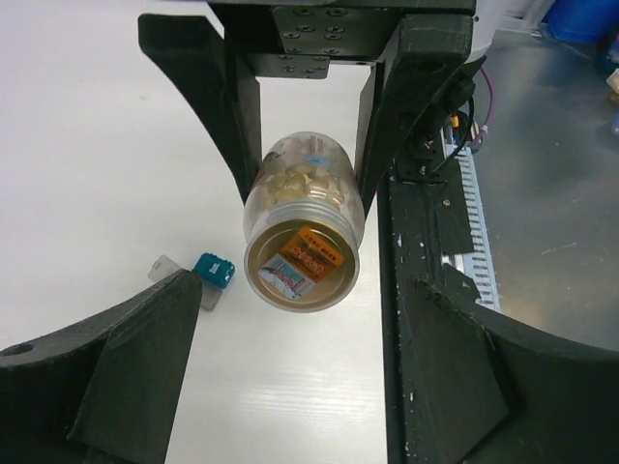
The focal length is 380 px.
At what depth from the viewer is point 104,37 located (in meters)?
0.57

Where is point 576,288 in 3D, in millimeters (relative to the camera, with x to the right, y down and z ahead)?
(336, 69, 473)

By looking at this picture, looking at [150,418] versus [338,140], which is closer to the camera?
[150,418]

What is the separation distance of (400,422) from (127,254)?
1.144 feet

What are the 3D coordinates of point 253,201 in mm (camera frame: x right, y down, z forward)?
(-23, -13, 155)

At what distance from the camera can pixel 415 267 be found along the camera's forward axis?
0.46m

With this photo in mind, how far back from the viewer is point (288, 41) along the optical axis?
0.462ft

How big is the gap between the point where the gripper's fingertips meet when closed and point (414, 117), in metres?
0.08

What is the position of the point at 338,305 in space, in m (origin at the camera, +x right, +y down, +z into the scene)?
(0.031, 0.082, 0.432)

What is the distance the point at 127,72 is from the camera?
0.54 meters

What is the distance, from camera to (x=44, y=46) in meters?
0.55

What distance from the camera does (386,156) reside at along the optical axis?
17.0cm

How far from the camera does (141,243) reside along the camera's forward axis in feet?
1.43

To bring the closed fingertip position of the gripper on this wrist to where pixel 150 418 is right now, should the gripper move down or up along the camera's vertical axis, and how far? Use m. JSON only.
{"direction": "down", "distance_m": 0.032}

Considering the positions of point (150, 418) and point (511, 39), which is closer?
point (150, 418)

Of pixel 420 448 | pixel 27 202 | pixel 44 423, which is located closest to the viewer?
pixel 44 423

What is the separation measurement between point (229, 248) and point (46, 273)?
0.647 ft

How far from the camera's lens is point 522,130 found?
1.911 ft

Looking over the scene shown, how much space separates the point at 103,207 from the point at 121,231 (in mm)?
41

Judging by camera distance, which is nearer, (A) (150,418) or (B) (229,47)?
(A) (150,418)

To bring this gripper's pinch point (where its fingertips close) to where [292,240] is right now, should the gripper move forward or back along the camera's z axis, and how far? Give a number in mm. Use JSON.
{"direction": "back", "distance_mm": 21}

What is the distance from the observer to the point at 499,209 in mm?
513

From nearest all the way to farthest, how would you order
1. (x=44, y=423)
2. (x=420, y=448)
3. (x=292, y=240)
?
(x=44, y=423), (x=292, y=240), (x=420, y=448)

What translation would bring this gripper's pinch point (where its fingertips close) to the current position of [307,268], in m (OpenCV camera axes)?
(0.002, -0.006, -0.017)

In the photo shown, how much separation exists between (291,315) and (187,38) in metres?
0.34

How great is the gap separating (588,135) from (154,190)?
0.65 m

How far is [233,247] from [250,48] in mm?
314
